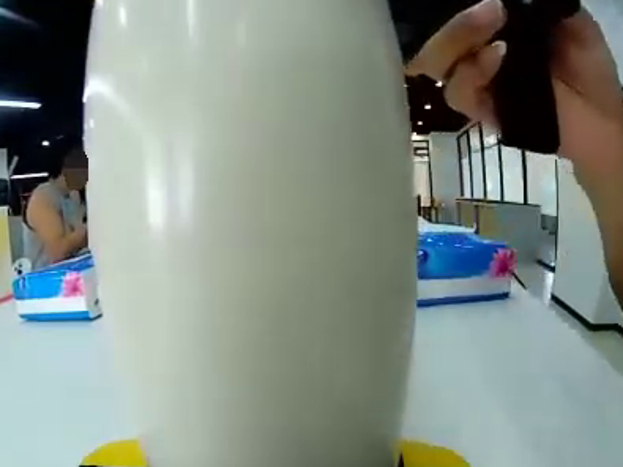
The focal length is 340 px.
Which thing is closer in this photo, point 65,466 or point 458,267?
point 65,466

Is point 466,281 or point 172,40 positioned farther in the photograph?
point 466,281

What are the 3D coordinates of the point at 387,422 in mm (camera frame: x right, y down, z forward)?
(16, 37, 58)

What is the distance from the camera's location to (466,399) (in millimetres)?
146

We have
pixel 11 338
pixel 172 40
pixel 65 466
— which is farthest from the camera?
pixel 11 338

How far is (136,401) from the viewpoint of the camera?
5.4 cm

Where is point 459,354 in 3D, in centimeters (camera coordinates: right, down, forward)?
(10.0, 7.7, 19.6)

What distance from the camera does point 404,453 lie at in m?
0.08

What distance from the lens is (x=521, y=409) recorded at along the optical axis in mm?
127

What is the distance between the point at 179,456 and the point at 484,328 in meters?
0.24

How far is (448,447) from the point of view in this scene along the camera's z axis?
4.54 inches

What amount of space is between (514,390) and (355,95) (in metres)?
0.18

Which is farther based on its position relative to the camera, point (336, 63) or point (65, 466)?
point (65, 466)

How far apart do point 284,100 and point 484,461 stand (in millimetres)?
145

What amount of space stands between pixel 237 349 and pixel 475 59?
0.16 metres

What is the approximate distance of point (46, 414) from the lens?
0.14 meters

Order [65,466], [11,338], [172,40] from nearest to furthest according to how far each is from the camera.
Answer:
1. [172,40]
2. [65,466]
3. [11,338]

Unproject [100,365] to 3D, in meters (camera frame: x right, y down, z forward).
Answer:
(-0.163, 0.096, 0.204)

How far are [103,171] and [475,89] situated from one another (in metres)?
0.16

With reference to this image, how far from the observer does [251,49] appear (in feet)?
0.15

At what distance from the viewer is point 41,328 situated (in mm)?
282

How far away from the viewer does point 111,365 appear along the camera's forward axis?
0.20 metres

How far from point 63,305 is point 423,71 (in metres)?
0.42
